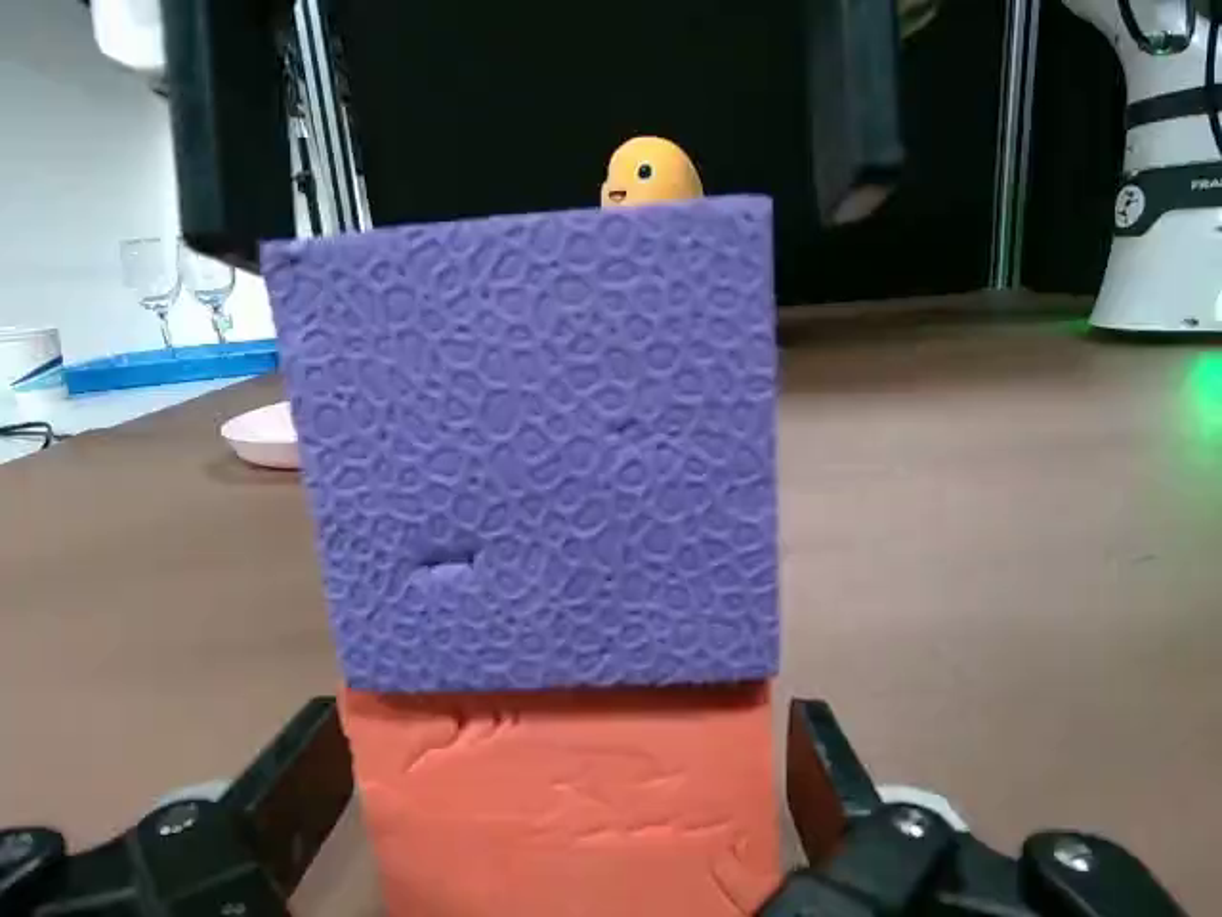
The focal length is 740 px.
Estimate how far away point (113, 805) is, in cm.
17.5
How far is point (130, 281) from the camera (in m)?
1.107
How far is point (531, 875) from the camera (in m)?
0.113
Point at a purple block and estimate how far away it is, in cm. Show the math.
Pixel: (537, 440)
Edges: (304, 472), (774, 435)
Apparent span = sqrt((774 - 304)^2 + (472 - 435)^2) = 471 px
Actual span: about 6.1 cm
Distance from the camera = focal length * actual span / apparent span = 740 * 6.1 / 471 = 9.6 cm
